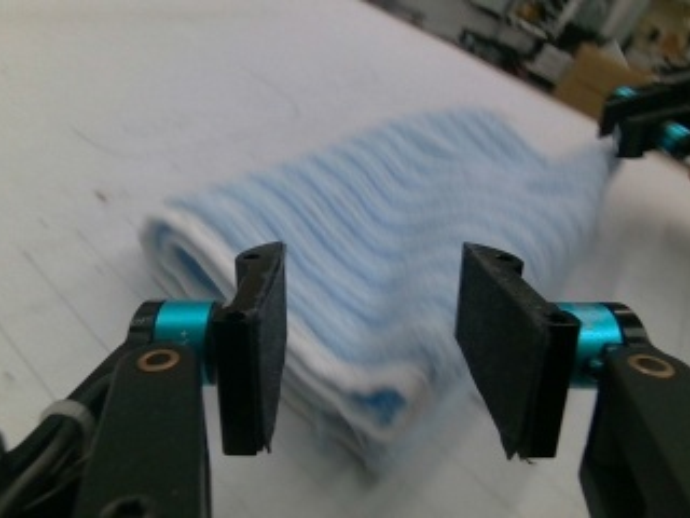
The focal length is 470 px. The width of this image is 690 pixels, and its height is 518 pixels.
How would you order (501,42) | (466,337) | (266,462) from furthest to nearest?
(501,42) → (266,462) → (466,337)

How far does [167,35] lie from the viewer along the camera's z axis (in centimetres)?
33.9

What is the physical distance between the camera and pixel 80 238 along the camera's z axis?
0.173m

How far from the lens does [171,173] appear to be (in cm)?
22.1

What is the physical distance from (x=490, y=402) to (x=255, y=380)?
44mm

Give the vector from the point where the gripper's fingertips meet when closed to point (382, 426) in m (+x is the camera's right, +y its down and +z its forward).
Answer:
(0.005, 0.040, 0.019)

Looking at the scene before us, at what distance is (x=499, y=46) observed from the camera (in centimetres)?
341.9

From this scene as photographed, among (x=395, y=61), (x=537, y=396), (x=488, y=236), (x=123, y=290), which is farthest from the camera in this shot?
(x=395, y=61)

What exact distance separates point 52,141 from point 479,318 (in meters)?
0.210

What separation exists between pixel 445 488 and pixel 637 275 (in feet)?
0.709

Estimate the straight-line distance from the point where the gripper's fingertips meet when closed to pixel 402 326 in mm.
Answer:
54

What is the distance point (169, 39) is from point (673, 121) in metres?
0.331

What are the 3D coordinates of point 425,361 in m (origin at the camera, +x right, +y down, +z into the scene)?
(0.024, 0.030, 0.140)

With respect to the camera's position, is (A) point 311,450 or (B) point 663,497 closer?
(B) point 663,497

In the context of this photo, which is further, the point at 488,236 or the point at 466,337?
the point at 488,236

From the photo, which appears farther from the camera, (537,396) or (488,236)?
(488,236)

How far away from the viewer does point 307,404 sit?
0.145 meters

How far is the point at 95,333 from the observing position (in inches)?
5.78

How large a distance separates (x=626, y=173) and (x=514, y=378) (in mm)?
429

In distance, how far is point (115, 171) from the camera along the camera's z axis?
20.8 cm

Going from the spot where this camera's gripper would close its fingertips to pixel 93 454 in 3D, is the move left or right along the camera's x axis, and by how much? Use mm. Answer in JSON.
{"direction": "left", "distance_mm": 33}

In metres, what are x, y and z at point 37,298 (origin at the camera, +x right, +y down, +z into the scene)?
(-0.101, 0.013, 0.149)

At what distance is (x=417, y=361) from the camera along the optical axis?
0.458ft

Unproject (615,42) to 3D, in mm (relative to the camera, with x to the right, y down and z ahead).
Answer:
(1793, -1438, 3148)

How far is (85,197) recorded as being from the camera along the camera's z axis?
0.623 feet

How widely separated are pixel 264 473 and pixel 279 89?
0.884ft

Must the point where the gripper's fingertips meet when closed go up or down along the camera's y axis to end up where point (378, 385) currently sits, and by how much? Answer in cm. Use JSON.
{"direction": "down", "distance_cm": 2.8}
